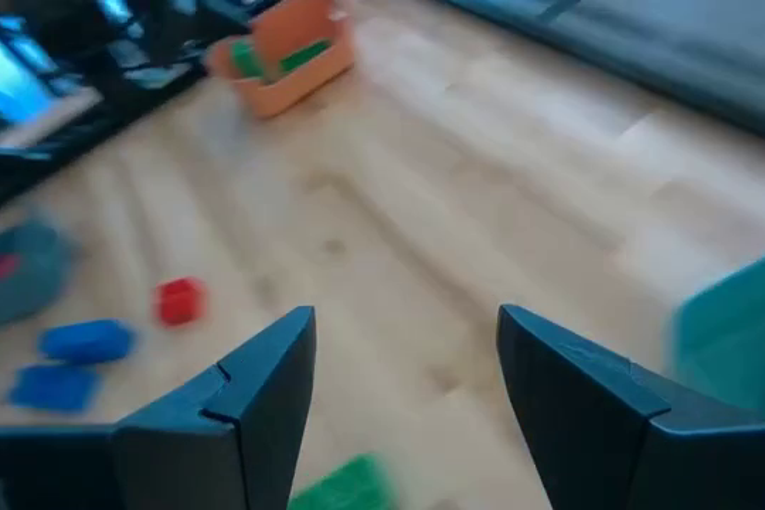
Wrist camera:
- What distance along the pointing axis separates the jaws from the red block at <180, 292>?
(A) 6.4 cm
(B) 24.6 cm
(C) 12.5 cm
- (B)
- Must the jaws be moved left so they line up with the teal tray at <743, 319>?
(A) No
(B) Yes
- (A)
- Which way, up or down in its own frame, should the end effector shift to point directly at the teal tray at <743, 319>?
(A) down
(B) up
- (A)
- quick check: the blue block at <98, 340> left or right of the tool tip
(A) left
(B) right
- (A)
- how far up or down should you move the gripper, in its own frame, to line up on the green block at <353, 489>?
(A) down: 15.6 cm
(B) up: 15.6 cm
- (A)
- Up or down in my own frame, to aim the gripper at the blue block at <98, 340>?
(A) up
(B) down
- (B)
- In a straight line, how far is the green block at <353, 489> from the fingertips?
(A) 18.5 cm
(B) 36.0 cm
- (A)
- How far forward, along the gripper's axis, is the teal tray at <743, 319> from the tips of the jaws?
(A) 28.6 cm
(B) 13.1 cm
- (B)
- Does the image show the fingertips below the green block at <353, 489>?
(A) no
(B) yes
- (A)
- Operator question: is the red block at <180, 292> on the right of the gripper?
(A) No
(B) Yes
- (A)
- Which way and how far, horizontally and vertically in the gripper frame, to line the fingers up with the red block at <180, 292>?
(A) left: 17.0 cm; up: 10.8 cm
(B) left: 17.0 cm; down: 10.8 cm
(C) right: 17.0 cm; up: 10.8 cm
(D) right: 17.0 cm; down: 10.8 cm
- (B)
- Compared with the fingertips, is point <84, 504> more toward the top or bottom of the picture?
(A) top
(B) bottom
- (B)
